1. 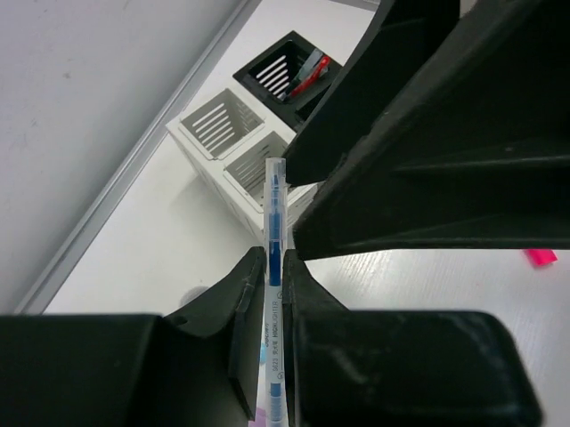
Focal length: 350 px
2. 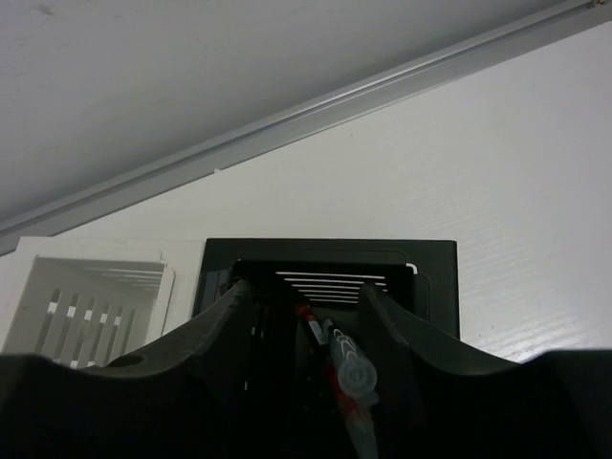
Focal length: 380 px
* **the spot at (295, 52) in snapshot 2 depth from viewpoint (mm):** 335
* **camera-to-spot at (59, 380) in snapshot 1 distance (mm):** 31
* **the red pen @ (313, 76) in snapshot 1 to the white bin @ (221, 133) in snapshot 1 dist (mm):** 153
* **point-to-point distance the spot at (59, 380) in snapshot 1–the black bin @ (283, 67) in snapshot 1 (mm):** 504
